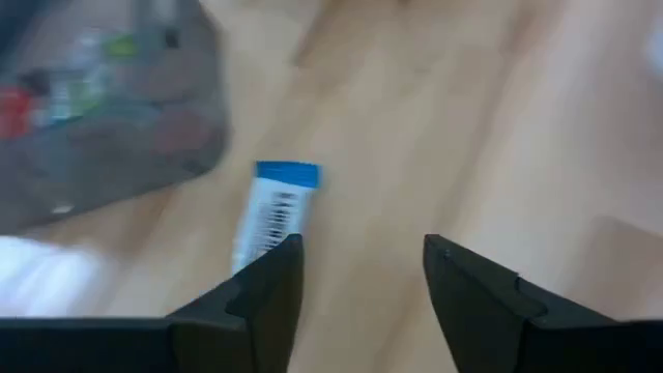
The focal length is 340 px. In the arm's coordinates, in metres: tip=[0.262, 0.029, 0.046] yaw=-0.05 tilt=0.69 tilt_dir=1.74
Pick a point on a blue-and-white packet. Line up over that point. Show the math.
Blue-and-white packet: at (271, 213)
Where the gripper would land: (376, 264)
Error right in the picture ≈ -0.049 m
Error up in the picture ≈ 0.025 m
Picture right, in the arm's axes = (cos(yaw), sin(yaw)) = (cos(-0.05), sin(-0.05)) = (0.999, -0.050)
Picture up, in the arm's axes = (-sin(yaw), cos(yaw)) = (0.050, 0.999)
Move = error right * picture right + error up * picture up = -0.049 * (0.999, -0.050) + 0.025 * (0.050, 0.999) = (-0.048, 0.027) m
Target = tip + move = (0.262, 0.029) + (-0.048, 0.027) = (0.214, 0.056) m
Length of the move = sqrt((-0.048)^2 + 0.027^2) = 0.055 m
Lined up already (within 0.02 m)? 0.055 >= 0.02, so no
